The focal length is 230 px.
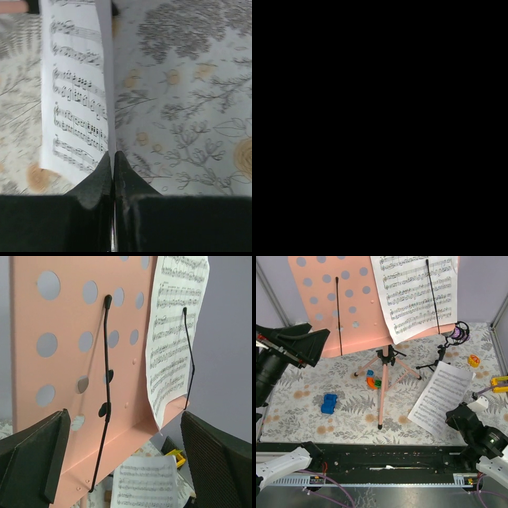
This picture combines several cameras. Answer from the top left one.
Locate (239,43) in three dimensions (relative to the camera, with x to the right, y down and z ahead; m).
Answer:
(0.099, -0.072, 0.202)

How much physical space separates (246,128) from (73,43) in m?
0.168

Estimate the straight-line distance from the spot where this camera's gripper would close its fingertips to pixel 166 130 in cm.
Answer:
9.5

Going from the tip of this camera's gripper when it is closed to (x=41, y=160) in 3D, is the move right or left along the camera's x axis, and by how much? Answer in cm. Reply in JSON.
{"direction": "left", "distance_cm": 10.6}

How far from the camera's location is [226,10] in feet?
0.678

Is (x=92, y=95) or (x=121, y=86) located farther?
(x=121, y=86)

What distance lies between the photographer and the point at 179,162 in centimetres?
22.4

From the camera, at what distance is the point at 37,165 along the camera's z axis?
303 millimetres

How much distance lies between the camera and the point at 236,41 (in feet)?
0.668

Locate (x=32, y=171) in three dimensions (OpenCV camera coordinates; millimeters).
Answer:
(-129, 63, 307)

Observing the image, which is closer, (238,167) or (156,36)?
(238,167)

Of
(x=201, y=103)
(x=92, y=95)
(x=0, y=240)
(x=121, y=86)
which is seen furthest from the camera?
(x=121, y=86)

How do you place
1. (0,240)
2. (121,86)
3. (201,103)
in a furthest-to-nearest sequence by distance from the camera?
(121,86)
(201,103)
(0,240)

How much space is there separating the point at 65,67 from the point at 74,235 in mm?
192

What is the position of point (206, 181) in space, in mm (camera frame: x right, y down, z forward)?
(75, 52, 214)

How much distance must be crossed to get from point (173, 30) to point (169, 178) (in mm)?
147

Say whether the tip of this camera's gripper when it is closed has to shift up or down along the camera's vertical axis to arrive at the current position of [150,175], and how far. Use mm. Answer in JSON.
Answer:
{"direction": "down", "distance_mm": 31}

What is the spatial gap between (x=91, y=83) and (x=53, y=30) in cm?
7.0

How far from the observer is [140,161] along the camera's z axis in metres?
0.241

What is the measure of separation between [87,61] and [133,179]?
0.415 feet

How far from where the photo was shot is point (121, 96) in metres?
0.250

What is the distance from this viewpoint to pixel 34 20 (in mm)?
306

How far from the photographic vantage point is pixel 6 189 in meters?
0.328

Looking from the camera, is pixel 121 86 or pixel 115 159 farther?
pixel 121 86

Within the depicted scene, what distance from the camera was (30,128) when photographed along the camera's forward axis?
30.8 centimetres

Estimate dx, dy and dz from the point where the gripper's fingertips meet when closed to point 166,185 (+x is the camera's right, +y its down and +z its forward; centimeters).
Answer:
(4.8, 4.0, 8.0)

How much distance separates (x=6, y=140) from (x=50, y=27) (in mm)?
194
